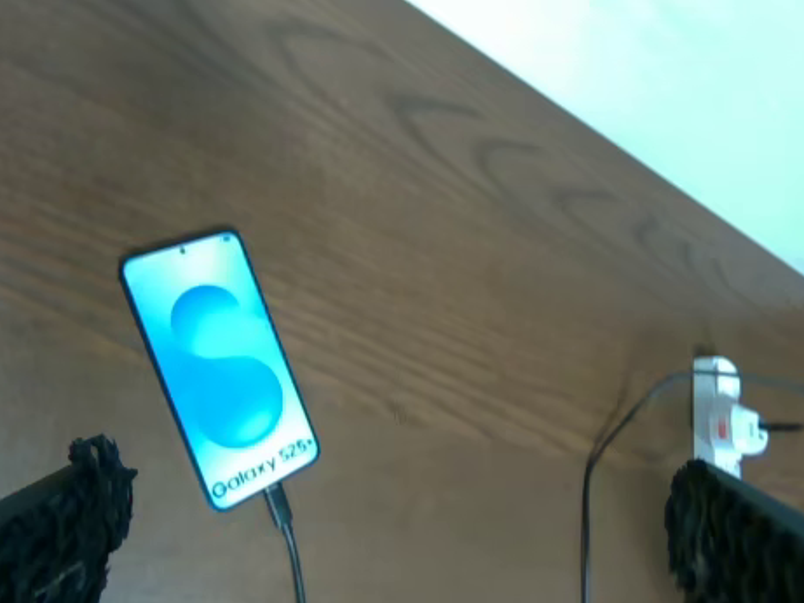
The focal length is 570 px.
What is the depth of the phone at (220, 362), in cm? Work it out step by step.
Actual span ~ 15.6 cm
Edge pixels: (174, 242), (267, 484)
Span in the image = sqrt((267 - 174)**2 + (484 - 242)**2) = 259 px
Distance = focal length * actual span / span in the image = 570 * 15.6 / 259 = 34.3 cm
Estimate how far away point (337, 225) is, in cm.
41.1
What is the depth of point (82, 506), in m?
0.09
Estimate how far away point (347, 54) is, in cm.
44.2
